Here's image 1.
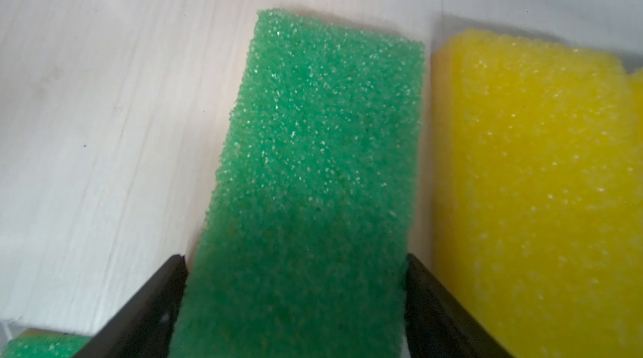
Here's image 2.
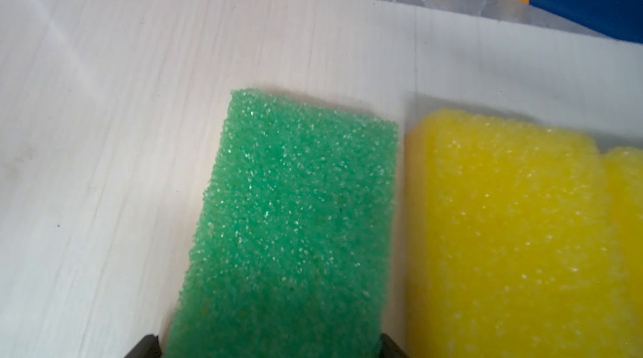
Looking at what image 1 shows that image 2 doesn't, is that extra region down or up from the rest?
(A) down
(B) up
(A) down
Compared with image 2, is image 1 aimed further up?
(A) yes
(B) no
(B) no
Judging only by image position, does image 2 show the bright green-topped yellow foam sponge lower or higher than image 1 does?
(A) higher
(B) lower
(B) lower
